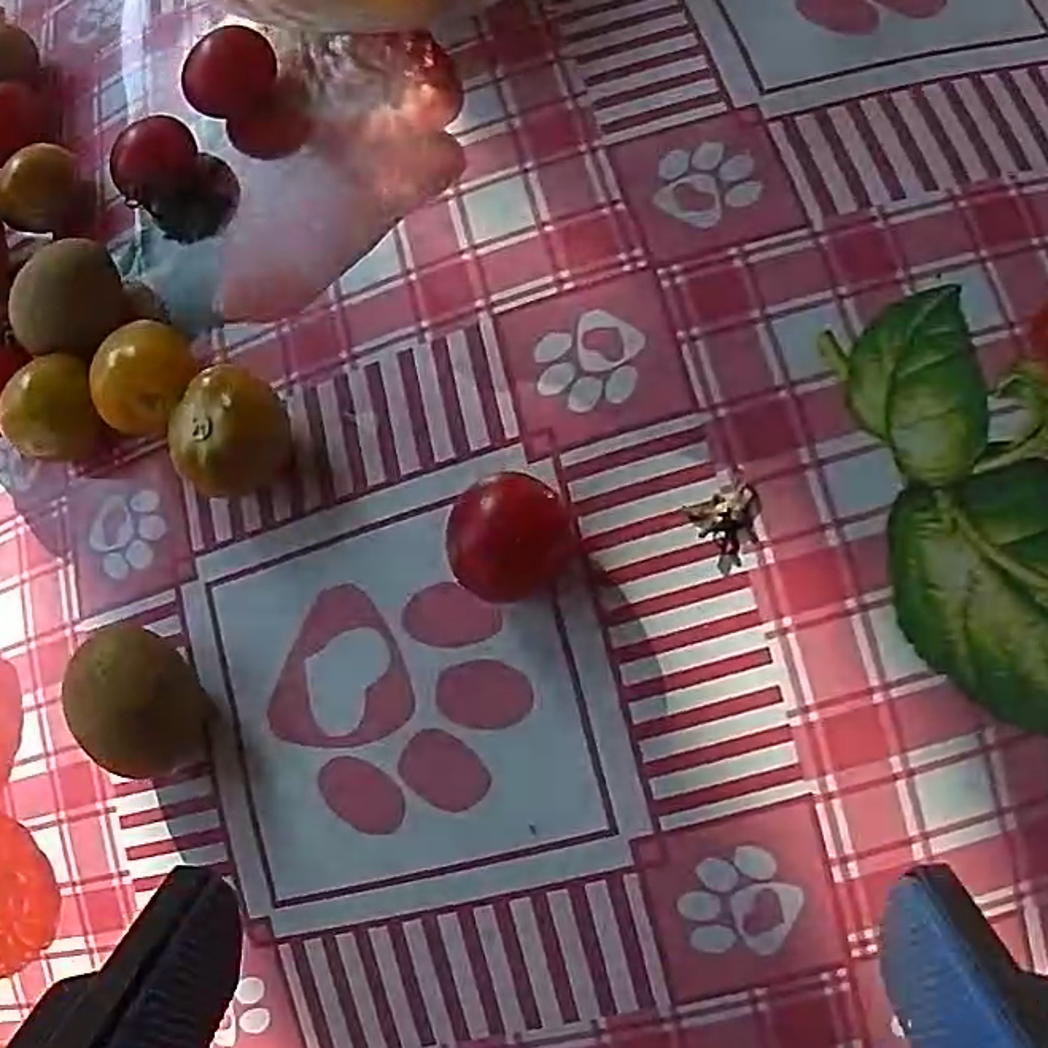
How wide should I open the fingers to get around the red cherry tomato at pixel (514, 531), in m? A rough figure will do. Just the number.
0.02
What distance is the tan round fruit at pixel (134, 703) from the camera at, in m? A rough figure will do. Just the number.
0.15
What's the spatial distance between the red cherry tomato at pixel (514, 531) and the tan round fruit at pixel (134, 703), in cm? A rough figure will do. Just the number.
7
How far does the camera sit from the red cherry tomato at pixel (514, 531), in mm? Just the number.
146
